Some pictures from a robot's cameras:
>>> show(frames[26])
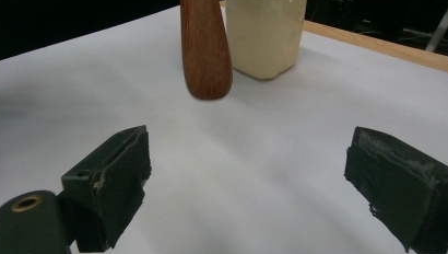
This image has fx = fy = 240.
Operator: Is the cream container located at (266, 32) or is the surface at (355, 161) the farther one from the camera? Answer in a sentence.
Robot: I think the cream container located at (266, 32).
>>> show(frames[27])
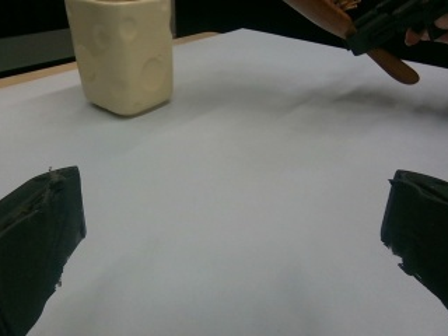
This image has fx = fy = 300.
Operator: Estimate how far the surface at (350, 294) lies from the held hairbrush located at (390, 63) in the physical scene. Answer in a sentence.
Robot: That's roughly 10.5 inches.
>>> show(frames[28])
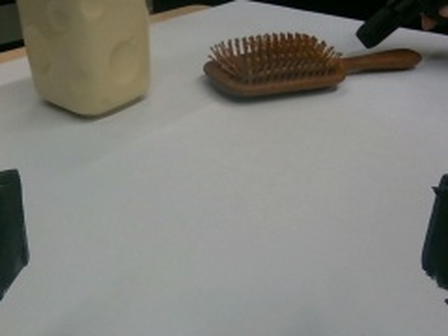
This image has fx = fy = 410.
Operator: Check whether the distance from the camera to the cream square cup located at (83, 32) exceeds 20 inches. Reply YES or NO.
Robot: NO
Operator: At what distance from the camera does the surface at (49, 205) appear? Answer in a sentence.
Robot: It's about 9.1 inches away.
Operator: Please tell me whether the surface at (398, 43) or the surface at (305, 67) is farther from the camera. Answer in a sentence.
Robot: It would be the surface at (398, 43).
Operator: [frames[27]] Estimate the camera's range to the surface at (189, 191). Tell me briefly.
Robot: Roughly 9.1 inches from the viewpoint.
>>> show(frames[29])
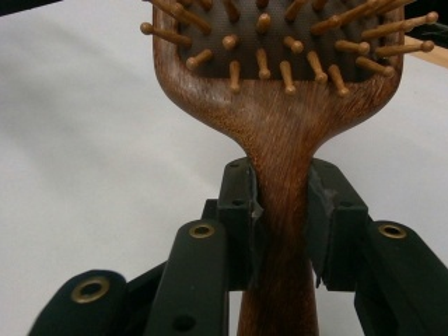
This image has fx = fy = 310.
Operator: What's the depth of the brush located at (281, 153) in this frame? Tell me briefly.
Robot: Approximately 3.2 inches.
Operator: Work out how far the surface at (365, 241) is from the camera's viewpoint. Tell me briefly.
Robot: About 2.6 inches from the camera.
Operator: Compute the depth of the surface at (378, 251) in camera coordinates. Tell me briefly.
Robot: 2.4 inches from the camera.
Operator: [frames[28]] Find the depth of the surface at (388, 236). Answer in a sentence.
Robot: It's roughly 9.1 inches from the lens.
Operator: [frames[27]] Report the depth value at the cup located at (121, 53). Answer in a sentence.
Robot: The depth is 10.8 inches.
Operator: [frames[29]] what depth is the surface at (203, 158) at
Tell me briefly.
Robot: 9.7 inches, roughly.
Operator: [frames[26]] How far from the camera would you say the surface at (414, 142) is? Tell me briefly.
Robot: Estimated at 9.2 inches.
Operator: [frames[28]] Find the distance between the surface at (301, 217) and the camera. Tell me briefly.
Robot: Approximately 9.5 inches.
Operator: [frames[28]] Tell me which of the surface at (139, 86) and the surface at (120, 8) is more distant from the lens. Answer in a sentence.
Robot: The surface at (139, 86) lies farther out.
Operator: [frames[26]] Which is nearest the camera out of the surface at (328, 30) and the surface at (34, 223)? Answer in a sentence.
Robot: The surface at (34, 223) is closest.
